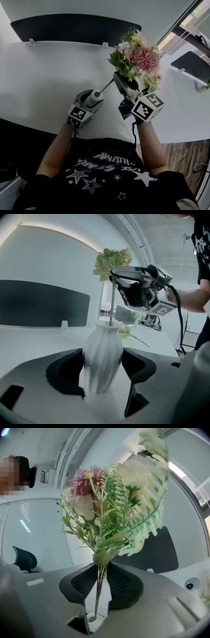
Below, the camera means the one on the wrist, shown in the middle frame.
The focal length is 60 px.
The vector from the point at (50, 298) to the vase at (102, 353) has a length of 0.381 m.
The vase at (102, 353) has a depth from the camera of 0.063 m.
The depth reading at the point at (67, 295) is 0.322 m.
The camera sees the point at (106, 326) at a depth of 0.069 m.
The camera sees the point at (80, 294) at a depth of 0.378 m.
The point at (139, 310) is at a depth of 0.166 m.
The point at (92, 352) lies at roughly 0.065 m from the camera.
